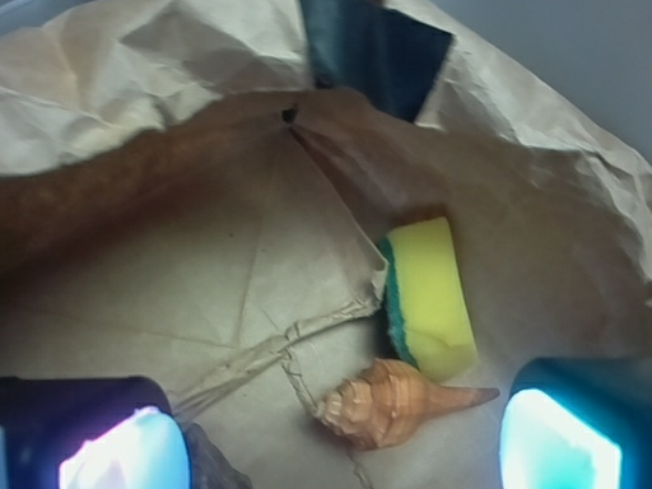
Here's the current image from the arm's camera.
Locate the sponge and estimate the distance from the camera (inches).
[432, 294], 6.2 in
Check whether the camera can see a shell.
Yes.
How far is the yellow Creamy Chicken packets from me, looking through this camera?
No yellow Creamy Chicken packets in view.
